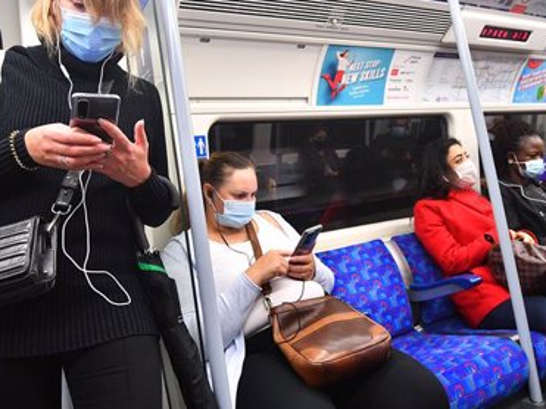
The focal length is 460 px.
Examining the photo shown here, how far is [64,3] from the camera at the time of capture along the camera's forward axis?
1247 millimetres

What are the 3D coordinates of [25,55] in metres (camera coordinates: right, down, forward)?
(-0.70, -0.43, 1.29)

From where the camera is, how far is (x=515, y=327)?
2440 mm

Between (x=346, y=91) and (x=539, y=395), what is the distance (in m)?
1.99

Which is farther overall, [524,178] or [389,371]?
[524,178]

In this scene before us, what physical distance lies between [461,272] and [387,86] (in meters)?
1.39

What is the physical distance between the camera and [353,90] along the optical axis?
306cm

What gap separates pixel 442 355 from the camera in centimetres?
223

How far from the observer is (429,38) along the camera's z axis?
3.21 metres

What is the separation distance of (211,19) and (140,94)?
1.21 meters

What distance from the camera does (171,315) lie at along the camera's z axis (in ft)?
4.37

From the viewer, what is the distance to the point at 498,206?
2.26 meters

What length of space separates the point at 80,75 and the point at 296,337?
113cm

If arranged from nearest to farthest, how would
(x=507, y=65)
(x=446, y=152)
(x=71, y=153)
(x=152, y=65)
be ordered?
(x=71, y=153) → (x=152, y=65) → (x=446, y=152) → (x=507, y=65)

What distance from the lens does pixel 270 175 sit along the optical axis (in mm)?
2849

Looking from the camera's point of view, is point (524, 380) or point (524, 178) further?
point (524, 178)

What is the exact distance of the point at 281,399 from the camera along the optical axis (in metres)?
1.57

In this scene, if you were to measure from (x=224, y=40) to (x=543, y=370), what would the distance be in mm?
2355

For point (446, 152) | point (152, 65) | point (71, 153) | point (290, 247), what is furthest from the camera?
point (446, 152)

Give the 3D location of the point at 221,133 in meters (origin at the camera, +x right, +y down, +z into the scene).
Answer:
(-0.30, -0.43, 2.68)

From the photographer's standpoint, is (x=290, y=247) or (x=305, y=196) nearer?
(x=290, y=247)

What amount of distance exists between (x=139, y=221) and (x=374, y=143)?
7.43 ft

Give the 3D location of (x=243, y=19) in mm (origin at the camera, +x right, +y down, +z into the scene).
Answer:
(-159, -1020, 2462)
